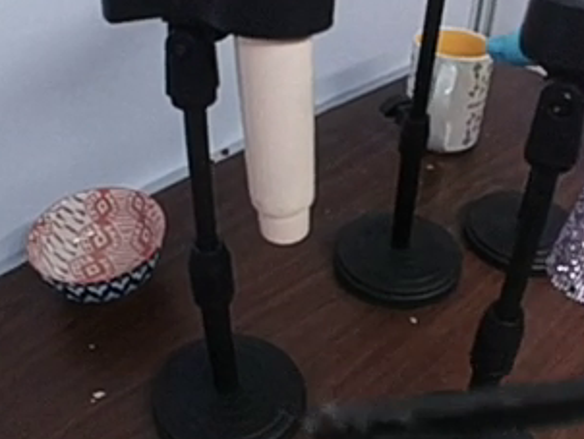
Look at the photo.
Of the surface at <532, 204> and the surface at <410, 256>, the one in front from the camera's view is the surface at <532, 204>.
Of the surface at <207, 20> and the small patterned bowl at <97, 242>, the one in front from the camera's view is the surface at <207, 20>.
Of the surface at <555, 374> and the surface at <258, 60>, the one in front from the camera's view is the surface at <258, 60>.
